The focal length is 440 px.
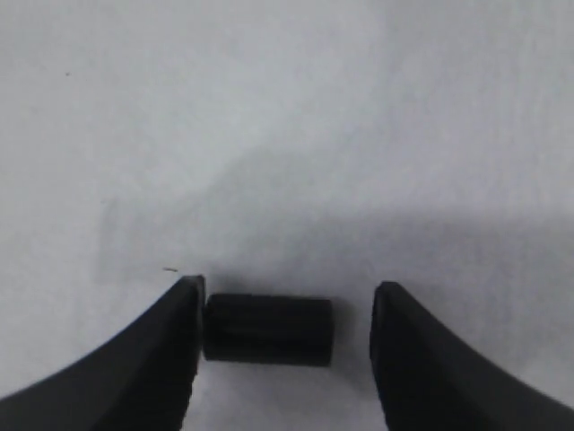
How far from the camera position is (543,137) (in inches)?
4.81

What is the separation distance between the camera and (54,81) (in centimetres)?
12.4

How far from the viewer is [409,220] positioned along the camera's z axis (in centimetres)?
12.3

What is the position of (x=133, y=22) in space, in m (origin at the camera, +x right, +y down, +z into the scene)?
(-0.044, -0.049, 0.123)

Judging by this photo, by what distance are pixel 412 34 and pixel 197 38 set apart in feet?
0.20

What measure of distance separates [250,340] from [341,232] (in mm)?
38

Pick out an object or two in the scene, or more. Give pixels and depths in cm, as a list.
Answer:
- short black cylindrical sleeve (268, 330): 11.0 cm

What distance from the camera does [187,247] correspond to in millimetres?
124

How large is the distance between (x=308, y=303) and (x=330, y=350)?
1.3 centimetres

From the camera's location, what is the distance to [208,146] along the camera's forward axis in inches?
4.86

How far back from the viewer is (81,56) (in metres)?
0.12

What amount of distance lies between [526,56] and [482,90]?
0.049ft

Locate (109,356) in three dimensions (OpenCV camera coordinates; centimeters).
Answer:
(-3.0, 2.6, 7.4)

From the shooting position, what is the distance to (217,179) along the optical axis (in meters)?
0.12

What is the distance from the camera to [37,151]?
124 millimetres
